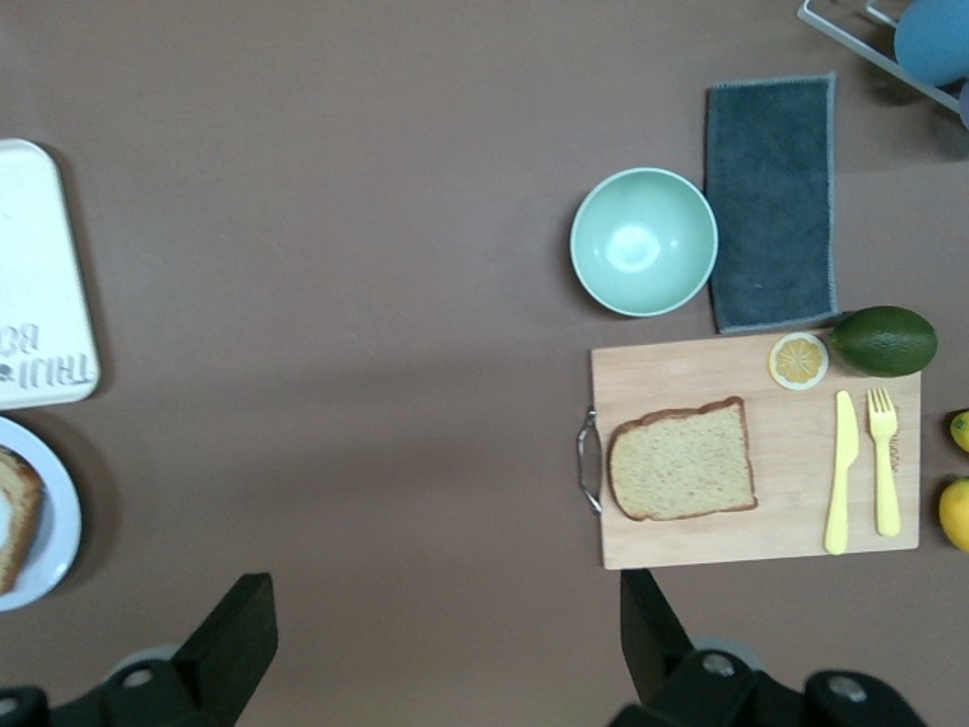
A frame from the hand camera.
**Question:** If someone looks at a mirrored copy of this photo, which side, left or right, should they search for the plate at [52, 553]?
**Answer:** Right

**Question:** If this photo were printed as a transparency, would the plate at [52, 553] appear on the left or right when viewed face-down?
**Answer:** Right

